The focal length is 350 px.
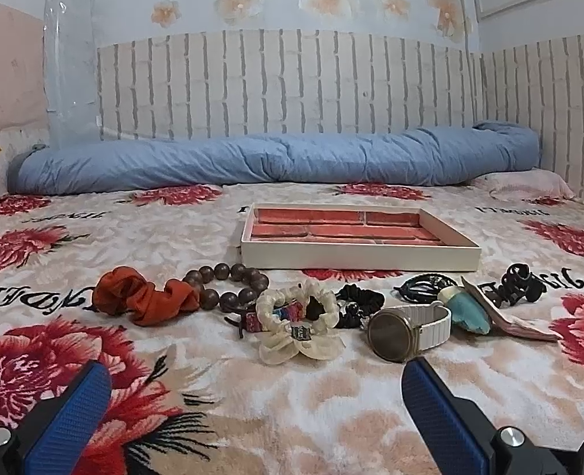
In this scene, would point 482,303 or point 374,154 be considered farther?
point 374,154

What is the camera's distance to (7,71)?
0.89 metres

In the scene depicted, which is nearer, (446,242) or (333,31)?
(446,242)

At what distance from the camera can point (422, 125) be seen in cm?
154.0

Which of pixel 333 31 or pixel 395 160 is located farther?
pixel 333 31

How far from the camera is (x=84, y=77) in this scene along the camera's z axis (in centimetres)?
127.5

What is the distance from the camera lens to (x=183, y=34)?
51.41 inches

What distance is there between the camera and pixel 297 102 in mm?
1454

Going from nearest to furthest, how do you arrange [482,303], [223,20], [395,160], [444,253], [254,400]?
1. [254,400]
2. [482,303]
3. [444,253]
4. [395,160]
5. [223,20]

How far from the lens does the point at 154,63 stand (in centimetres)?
132.6

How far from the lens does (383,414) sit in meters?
0.19

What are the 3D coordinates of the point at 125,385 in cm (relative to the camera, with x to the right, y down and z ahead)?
(-11.2, 10.0, 20.7)

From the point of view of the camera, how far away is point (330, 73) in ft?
4.70

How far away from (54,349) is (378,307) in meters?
0.30

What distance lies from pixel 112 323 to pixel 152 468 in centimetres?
18.2

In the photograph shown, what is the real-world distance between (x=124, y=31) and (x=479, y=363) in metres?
1.69

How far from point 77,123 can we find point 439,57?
171.1cm

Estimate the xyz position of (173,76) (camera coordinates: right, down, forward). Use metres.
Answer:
(-0.487, -0.702, 1.356)

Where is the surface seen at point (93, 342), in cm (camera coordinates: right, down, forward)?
(-16.3, 8.6, 25.1)

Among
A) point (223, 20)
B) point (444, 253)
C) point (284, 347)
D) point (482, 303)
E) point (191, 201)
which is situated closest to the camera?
point (284, 347)

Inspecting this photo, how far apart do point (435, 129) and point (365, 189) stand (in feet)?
1.53

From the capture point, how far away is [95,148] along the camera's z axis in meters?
1.07

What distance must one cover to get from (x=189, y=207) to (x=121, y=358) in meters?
0.56
